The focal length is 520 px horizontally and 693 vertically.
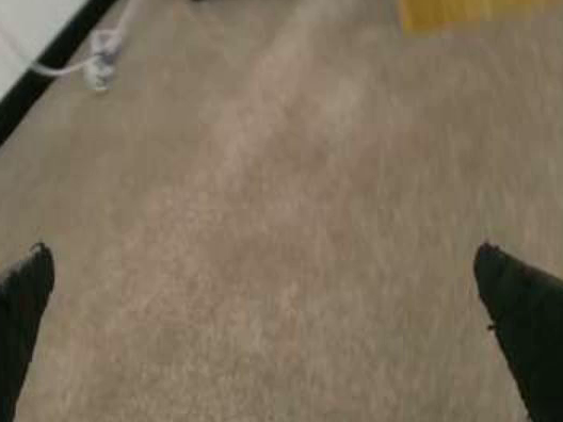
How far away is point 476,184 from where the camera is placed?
1.566 feet

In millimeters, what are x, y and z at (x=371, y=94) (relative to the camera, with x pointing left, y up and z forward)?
(-98, 97, 597)

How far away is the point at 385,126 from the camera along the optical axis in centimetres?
55.9

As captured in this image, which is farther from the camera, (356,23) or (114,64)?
(114,64)

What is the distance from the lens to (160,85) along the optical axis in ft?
2.66

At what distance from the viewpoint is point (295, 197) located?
0.54 meters

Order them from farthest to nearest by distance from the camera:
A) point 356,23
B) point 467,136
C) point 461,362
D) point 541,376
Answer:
point 356,23, point 467,136, point 461,362, point 541,376

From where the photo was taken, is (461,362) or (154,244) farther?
(154,244)

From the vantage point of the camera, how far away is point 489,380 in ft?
1.22

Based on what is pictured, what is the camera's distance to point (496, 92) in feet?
1.75

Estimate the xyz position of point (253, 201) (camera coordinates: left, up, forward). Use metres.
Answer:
(0.032, 0.007, 0.560)

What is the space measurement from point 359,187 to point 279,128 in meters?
0.14

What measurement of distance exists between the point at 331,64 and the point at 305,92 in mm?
44

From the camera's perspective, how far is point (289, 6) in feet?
2.58

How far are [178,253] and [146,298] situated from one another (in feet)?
0.17

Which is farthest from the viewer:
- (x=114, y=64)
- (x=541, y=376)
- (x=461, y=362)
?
(x=114, y=64)

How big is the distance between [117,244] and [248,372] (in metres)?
0.25

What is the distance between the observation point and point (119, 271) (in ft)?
1.88

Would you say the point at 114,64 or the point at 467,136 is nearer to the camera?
the point at 467,136

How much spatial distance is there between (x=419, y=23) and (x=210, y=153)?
270 millimetres

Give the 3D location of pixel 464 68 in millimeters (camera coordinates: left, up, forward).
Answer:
(-189, 111, 571)

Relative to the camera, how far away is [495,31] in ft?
1.93

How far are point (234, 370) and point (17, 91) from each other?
763mm
